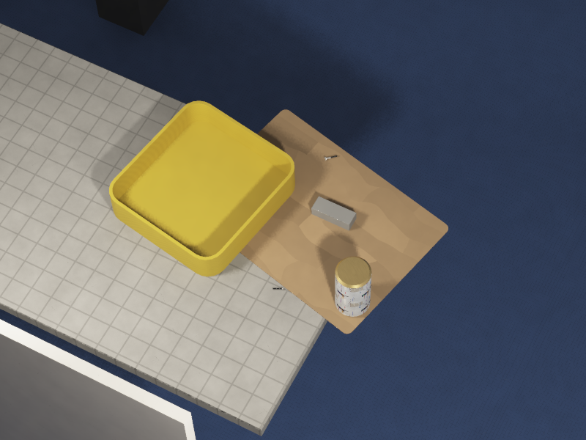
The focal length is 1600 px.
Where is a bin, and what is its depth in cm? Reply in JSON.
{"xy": [203, 188], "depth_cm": 311.8}
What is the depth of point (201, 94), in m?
4.375
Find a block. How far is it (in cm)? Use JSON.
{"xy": [333, 213], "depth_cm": 305.9}
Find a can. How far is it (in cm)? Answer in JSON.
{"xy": [352, 286], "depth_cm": 287.0}
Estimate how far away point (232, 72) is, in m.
4.410
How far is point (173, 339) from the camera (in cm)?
296.0
